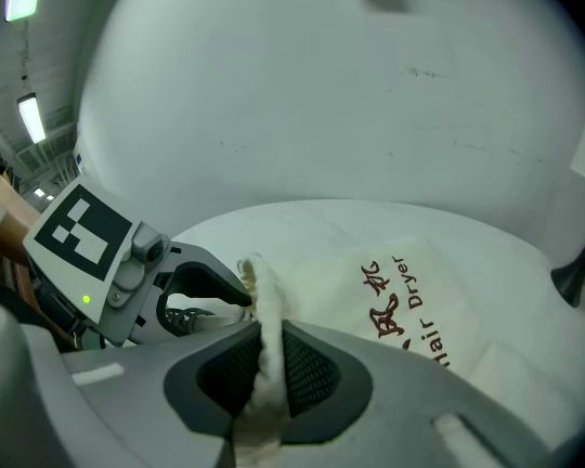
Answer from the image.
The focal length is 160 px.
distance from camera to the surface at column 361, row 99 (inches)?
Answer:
About 11.7 inches from the camera.
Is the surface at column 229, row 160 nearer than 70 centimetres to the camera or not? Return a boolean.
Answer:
true
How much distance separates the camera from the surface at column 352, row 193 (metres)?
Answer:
It's roughly 0.431 metres from the lens.
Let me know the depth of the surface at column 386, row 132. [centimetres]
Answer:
The surface at column 386, row 132 sits about 31.8 centimetres away.
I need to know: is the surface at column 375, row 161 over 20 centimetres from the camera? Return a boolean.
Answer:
true
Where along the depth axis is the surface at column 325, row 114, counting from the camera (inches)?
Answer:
The camera is 13.5 inches from the surface at column 325, row 114.
